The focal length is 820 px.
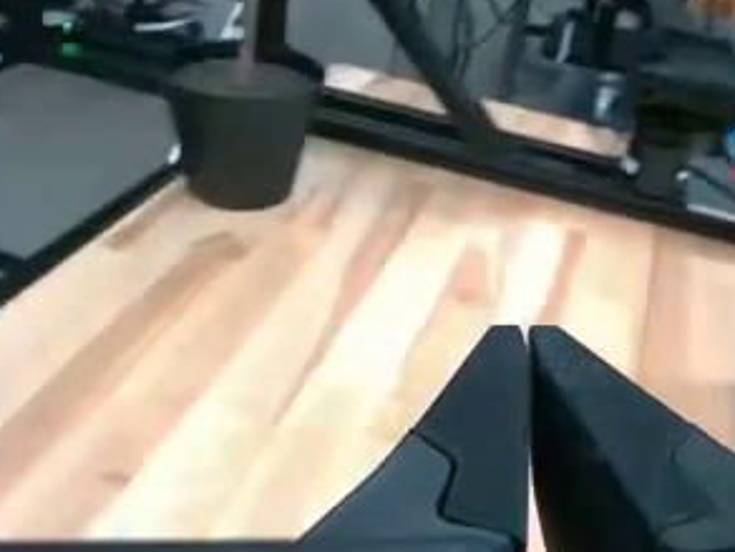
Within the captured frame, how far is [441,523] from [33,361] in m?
0.457

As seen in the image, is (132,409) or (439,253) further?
(439,253)

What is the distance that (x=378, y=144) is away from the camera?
741 mm

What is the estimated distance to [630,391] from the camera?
0.081 m

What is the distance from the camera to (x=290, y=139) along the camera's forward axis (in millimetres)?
610

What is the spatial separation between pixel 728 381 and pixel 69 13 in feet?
2.252

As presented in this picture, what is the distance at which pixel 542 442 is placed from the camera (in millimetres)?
88

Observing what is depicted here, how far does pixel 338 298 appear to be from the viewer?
1.803 ft

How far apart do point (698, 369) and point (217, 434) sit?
0.301m

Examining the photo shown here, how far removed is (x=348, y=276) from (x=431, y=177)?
0.565 feet

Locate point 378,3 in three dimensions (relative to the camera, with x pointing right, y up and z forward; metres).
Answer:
(0.011, 0.225, 0.667)

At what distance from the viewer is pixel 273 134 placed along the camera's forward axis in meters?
0.595

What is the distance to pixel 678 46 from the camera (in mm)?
641

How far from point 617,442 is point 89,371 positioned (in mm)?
438

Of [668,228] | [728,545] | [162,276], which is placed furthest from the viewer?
[668,228]

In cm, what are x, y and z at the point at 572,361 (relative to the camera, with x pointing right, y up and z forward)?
(2.3, -1.0, 9.1)

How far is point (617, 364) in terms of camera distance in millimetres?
513

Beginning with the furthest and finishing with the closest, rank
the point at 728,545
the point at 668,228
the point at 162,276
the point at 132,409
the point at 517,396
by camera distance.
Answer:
the point at 668,228, the point at 162,276, the point at 132,409, the point at 517,396, the point at 728,545

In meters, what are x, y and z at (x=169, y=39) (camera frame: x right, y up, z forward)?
(-0.174, 0.212, 0.743)

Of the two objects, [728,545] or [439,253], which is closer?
[728,545]

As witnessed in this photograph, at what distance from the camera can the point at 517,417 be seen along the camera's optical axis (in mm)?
76

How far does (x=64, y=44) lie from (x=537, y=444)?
0.843m

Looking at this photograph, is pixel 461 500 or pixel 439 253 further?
pixel 439 253
